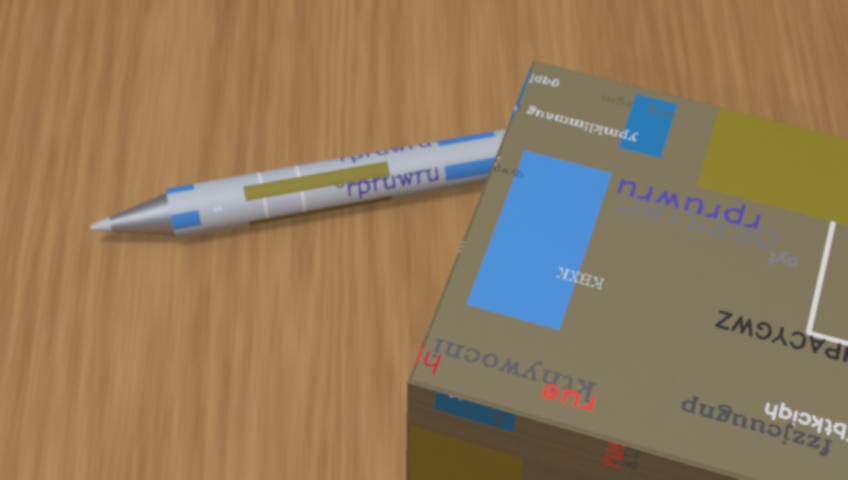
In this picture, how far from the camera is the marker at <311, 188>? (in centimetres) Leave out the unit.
43.6
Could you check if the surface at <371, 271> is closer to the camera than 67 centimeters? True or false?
True.
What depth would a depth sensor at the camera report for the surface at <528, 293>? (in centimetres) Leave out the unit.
36.0
